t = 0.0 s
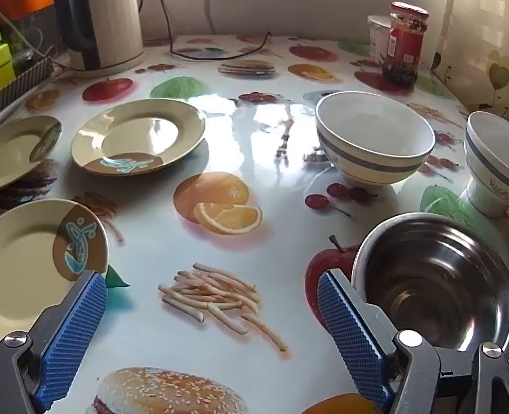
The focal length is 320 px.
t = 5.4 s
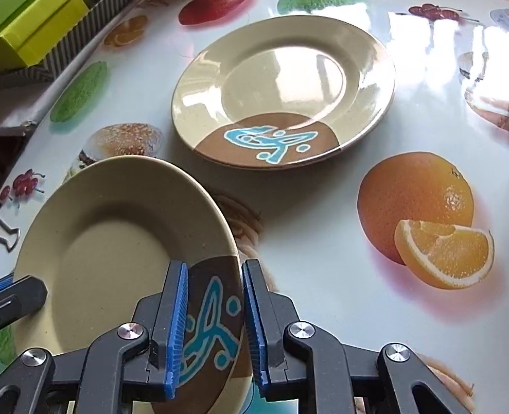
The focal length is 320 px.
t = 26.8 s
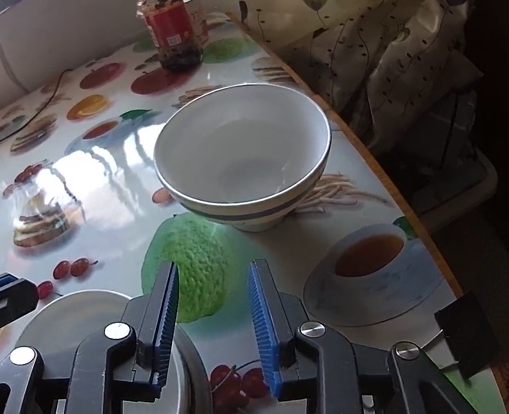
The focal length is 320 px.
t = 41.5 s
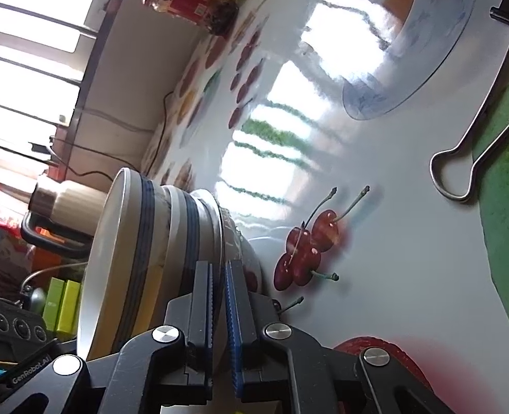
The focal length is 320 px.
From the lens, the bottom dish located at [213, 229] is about 15 centimetres away.
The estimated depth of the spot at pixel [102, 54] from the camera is 62 centimetres.
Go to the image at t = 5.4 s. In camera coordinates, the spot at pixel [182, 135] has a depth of 18 centimetres.
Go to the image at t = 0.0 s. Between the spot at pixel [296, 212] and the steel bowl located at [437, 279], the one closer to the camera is the steel bowl located at [437, 279].
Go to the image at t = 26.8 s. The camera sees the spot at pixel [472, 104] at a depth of 56 centimetres.
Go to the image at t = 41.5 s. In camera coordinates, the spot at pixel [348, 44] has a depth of 16 centimetres.
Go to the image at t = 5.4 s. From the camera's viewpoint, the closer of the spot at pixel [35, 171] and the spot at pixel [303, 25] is the spot at pixel [303, 25].
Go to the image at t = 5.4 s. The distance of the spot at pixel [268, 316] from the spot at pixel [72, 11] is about 51 centimetres.
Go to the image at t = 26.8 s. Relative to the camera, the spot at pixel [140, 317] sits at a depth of 9 centimetres.
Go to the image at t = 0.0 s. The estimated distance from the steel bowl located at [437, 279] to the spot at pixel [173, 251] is 20 centimetres.
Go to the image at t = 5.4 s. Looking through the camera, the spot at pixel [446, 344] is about 11 centimetres away.
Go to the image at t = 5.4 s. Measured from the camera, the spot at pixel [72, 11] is 36 centimetres away.
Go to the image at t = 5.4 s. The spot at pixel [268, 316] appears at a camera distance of 9 centimetres.
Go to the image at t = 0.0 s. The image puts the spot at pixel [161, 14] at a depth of 61 centimetres.
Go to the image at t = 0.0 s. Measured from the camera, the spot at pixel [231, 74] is 46 centimetres away.
